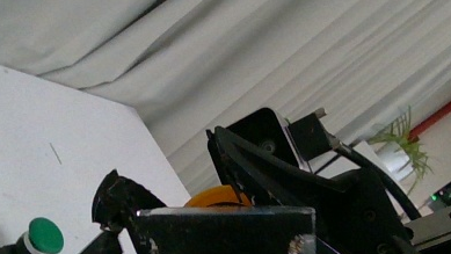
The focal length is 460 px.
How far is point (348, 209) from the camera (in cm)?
18.3
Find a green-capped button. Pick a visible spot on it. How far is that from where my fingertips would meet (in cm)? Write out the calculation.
Where the fingertips would meet: pixel (243, 232), depth ≈ 10.2 cm
Green-capped button: pixel (44, 233), depth ≈ 42.4 cm
Forward = object depth - fingertip depth = 42.4 - 10.2 = 32.2 cm
Right of the fingertips ≈ -15.5 cm
Down from the fingertips ≈ 6.9 cm
Straight-line distance = √(forward² + right² + down²) = √(32.2² + (-15.5)² + 6.9²) = 36.4 cm
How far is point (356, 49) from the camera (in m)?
1.296
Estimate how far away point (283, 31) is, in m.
1.015
